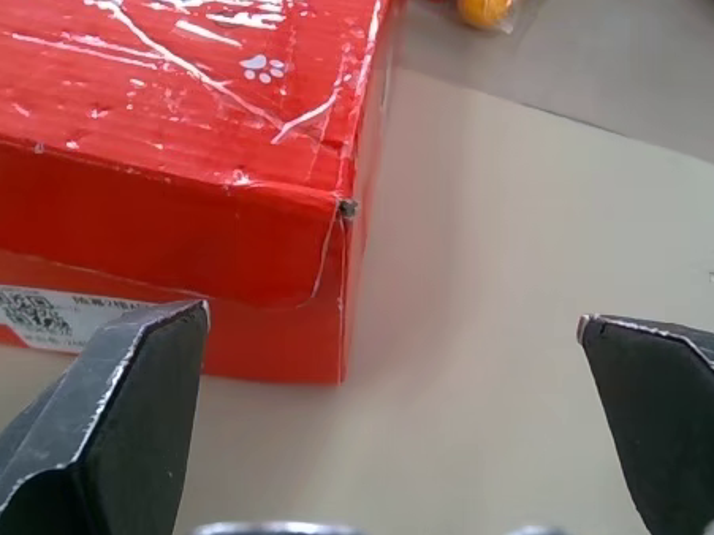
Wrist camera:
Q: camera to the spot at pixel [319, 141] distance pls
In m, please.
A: About 0.117 m
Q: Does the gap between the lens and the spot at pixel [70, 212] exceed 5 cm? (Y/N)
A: Y
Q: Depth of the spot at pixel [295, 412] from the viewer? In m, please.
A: About 0.158 m
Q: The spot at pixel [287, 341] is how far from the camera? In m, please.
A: About 0.141 m
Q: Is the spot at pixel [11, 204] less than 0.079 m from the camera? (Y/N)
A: N
